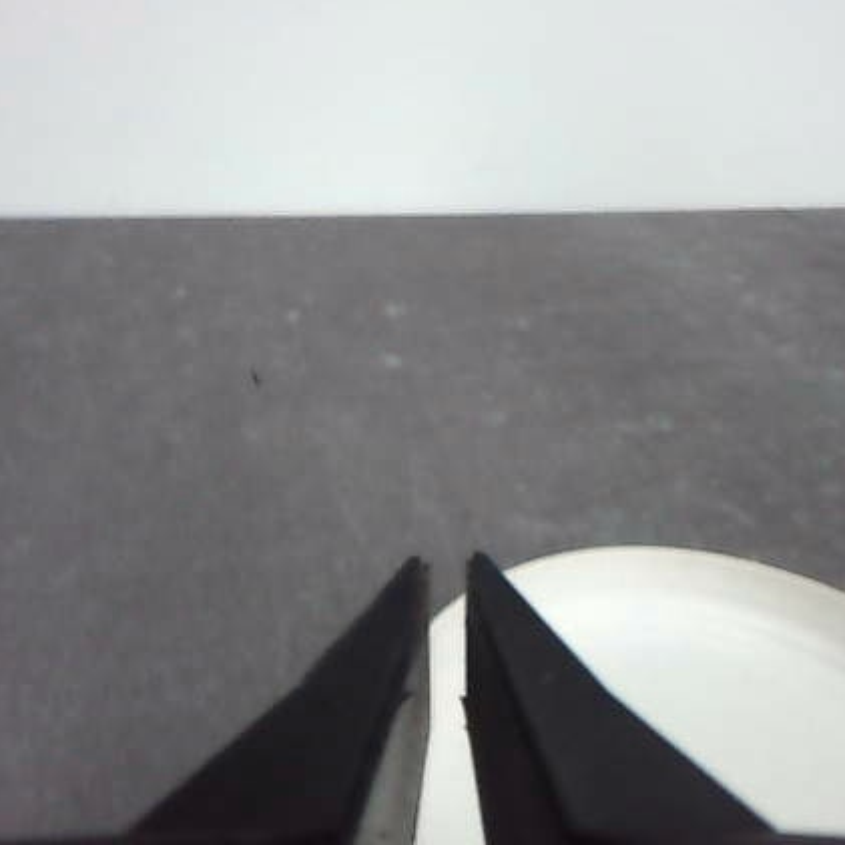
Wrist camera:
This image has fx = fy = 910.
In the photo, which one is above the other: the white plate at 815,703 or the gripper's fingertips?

In the photo, the gripper's fingertips are above the white plate at 815,703.

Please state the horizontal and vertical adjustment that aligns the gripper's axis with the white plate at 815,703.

Shift 11.9 cm right and 13.8 cm down.

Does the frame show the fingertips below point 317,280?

Yes.

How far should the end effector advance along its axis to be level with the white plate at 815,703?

13.7 cm or so.

